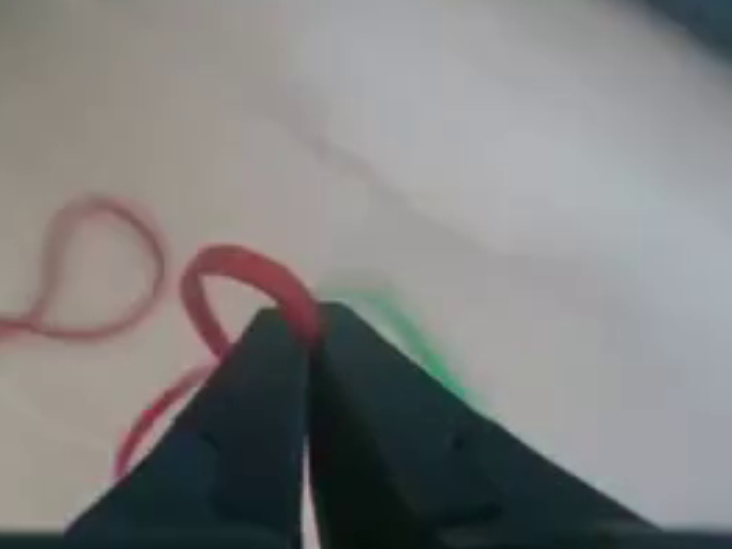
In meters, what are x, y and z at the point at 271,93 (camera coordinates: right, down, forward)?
(-0.029, -0.055, 0.273)

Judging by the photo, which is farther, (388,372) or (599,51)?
(599,51)

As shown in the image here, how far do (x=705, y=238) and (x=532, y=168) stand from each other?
0.198 feet

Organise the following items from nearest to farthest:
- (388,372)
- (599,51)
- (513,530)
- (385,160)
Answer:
(513,530)
(388,372)
(385,160)
(599,51)

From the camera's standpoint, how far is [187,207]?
0.855ft

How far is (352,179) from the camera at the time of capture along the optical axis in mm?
277

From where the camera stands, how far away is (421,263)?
0.280 meters

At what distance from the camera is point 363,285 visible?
0.897 feet

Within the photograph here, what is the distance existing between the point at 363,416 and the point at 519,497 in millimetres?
16

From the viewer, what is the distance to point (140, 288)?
0.253m

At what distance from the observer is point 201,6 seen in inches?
10.61

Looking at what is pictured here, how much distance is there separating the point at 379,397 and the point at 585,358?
0.217 m

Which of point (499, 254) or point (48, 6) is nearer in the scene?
point (48, 6)

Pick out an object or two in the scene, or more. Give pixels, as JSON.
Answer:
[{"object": "red rubber band", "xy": [226, 288]}]

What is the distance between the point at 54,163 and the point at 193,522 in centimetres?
21.2

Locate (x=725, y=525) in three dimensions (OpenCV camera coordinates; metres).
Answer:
(0.105, 0.074, 0.298)

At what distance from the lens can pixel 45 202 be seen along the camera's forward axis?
24.8 centimetres

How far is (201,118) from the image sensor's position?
0.265m
